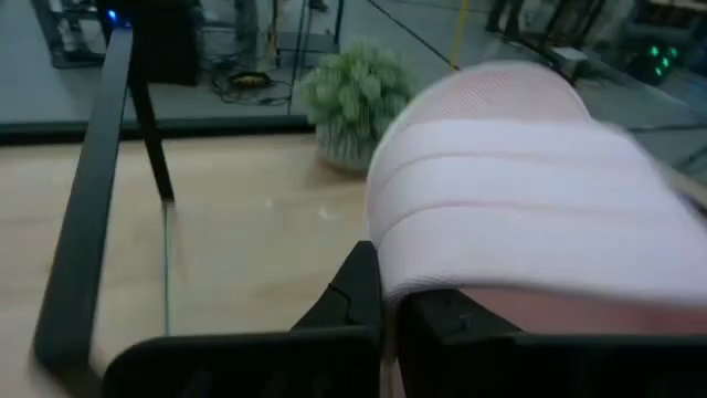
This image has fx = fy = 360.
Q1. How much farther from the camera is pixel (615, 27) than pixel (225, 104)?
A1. About 174 cm.

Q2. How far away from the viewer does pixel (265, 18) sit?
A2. About 267 cm.

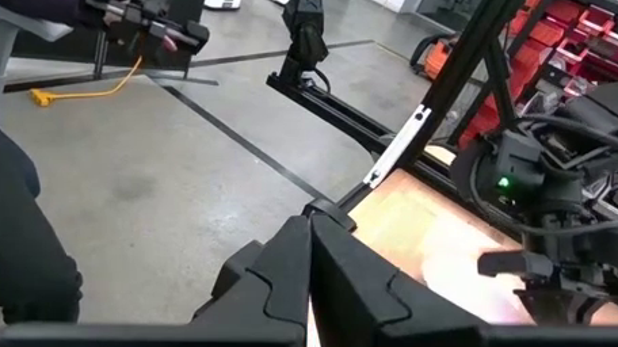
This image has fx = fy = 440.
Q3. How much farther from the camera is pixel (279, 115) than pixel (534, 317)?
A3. About 212 cm.

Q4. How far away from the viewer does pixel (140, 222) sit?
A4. About 151 cm.

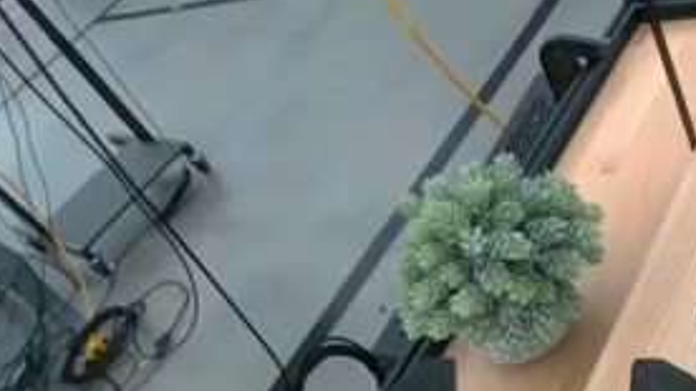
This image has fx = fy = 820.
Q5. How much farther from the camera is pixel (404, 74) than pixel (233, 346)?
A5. About 66 cm.

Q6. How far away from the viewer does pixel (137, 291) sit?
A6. About 280 cm.

